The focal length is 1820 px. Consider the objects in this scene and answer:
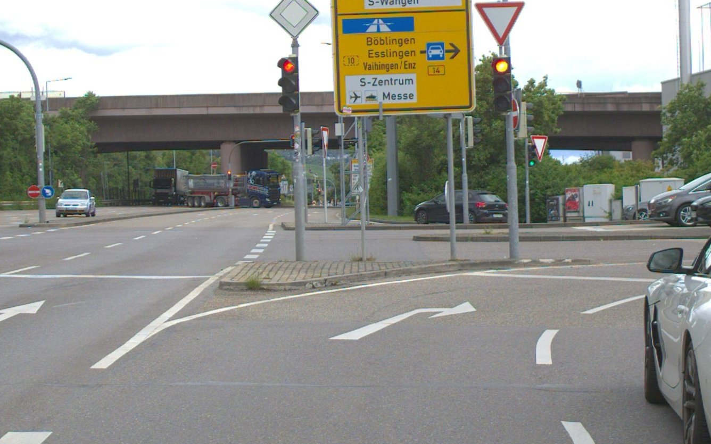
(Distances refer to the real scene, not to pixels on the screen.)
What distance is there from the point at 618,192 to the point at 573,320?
2067 inches

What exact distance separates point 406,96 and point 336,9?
1.80 metres

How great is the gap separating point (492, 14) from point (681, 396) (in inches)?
781

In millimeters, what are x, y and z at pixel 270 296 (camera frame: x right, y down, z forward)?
(-1016, 893, 21857)

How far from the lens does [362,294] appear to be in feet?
73.7

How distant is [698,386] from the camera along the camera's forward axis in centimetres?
925

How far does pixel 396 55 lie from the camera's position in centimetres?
2933

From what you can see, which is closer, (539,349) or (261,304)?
(539,349)

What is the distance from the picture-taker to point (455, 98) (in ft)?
96.0

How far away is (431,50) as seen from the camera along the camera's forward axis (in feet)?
96.1

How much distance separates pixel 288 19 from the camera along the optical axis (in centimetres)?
2947

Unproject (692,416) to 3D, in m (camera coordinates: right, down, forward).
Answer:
(1.83, 1.05, 9.95)

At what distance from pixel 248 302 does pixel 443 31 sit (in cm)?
965

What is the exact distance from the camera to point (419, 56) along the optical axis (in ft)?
96.1

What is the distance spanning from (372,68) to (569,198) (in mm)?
43517

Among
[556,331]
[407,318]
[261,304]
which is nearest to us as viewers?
[556,331]

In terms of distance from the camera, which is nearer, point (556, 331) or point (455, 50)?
point (556, 331)

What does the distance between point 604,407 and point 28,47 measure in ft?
163

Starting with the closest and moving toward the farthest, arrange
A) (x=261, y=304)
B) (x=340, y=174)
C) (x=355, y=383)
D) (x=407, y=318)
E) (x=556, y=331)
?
(x=355, y=383) < (x=556, y=331) < (x=407, y=318) < (x=261, y=304) < (x=340, y=174)

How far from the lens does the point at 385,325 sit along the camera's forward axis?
1768cm

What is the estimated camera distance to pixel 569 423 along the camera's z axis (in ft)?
35.5

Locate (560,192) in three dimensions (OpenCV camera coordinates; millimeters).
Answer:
(8091, -1175, 72260)

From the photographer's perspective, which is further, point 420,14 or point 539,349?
point 420,14
